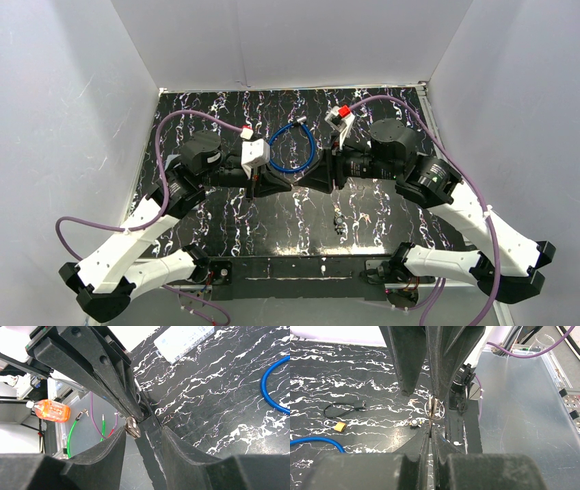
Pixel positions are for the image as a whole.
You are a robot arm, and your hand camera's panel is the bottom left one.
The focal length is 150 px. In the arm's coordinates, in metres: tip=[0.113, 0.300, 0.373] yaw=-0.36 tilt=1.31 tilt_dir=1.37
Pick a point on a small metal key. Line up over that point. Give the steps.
Small metal key: pixel (132, 427)
Spot straight below the gripper: (205, 456)
Gap right in the picture ≈ -0.019 m
Gap up in the picture ≈ 0.006 m
Picture right, in the arm's axes = (cos(yaw), sin(yaw)) = (cos(-0.36), sin(-0.36)) = (0.936, -0.352)
Picture up, in the arm's axes = (-sin(yaw), cos(yaw)) = (0.352, 0.936)
Move = gap right * picture right + gap up * picture up = -0.019 * (0.936, -0.352) + 0.006 * (0.352, 0.936) = (-0.016, 0.012) m
New position = tip + move = (0.113, 0.300) + (-0.016, 0.012) = (0.097, 0.312) m
Distance to move = sqrt((-0.016)^2 + 0.012^2) = 0.02000 m
Lined up already (within 0.02 m)? 0.02000 >= 0.02, so no
